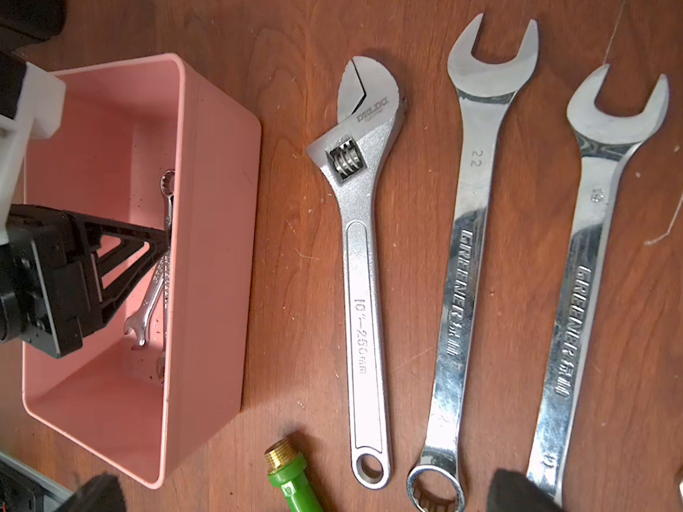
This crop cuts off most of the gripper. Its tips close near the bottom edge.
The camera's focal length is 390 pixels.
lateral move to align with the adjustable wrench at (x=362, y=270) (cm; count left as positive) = -2.8
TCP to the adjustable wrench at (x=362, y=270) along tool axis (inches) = 6.0
